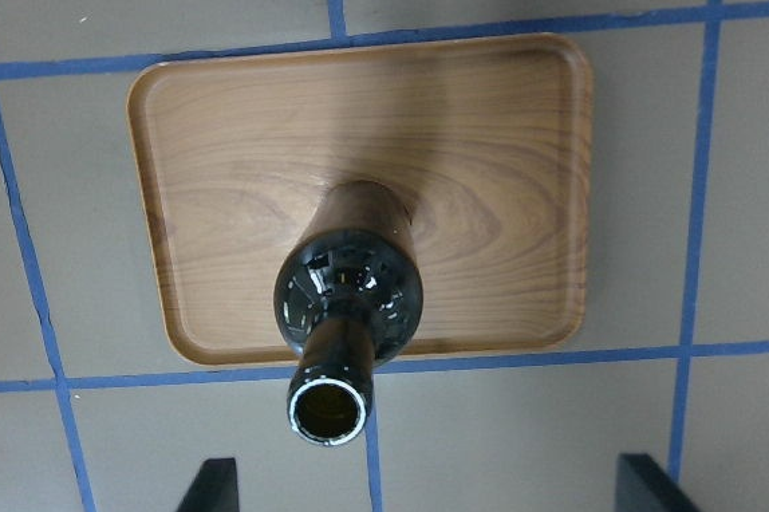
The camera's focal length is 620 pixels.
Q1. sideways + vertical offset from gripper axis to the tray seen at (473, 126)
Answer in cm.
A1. Shift 5.4 centimetres to the right and 11.2 centimetres up.

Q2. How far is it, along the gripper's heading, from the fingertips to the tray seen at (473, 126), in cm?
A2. Estimated 26.9 centimetres.

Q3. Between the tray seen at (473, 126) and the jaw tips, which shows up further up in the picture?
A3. In the picture, the tray seen at (473, 126) appears further up.

